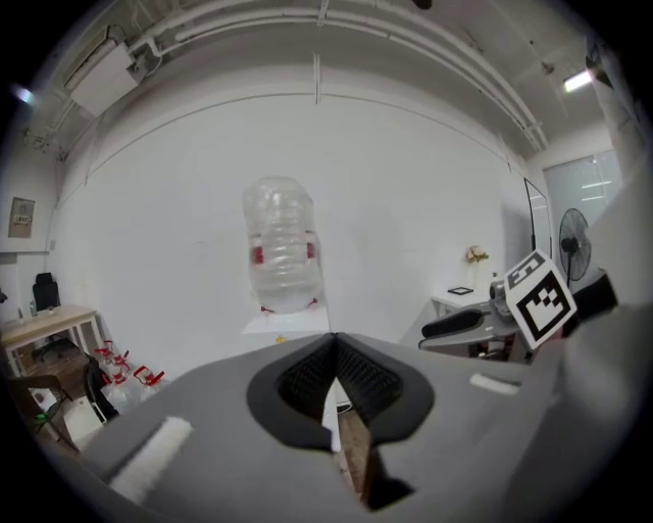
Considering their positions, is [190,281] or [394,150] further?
[394,150]

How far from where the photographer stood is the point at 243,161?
0.685 meters

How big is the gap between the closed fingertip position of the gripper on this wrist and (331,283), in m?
0.670

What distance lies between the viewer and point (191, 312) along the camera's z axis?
663 millimetres

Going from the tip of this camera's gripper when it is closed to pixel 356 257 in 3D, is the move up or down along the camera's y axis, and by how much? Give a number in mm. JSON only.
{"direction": "up", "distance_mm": 59}

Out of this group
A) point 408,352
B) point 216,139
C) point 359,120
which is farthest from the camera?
point 359,120

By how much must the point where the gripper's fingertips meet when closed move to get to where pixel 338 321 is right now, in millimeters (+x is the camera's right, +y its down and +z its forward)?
(44, 280, 677)

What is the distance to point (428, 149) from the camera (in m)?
0.848

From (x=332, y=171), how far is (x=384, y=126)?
53.7 cm

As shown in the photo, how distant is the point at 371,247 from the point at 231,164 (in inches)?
35.13

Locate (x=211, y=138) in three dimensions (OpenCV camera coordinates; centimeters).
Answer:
(-69.9, -72.3, 64.2)

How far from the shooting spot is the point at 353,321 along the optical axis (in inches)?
31.50

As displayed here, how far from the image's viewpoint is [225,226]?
0.687 m

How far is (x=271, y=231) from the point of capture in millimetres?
474

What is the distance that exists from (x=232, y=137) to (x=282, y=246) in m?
0.799

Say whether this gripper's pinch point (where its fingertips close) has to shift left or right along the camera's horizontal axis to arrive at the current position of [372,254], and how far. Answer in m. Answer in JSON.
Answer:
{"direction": "right", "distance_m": 0.230}

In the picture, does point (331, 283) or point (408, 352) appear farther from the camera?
point (331, 283)

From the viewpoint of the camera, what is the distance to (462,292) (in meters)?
0.803

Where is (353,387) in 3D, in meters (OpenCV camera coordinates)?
(0.016, 0.084, 0.082)

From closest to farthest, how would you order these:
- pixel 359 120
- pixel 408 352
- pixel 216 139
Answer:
pixel 408 352 → pixel 216 139 → pixel 359 120

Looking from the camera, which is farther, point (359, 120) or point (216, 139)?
point (359, 120)

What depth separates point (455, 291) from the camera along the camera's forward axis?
0.848 meters

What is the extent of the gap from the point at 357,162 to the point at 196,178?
91.8 centimetres

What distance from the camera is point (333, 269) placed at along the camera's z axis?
77.5 centimetres

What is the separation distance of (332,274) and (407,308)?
0.521 m

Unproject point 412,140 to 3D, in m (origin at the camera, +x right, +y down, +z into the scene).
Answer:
(0.583, -0.822, 0.828)

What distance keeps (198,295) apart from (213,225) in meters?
0.387
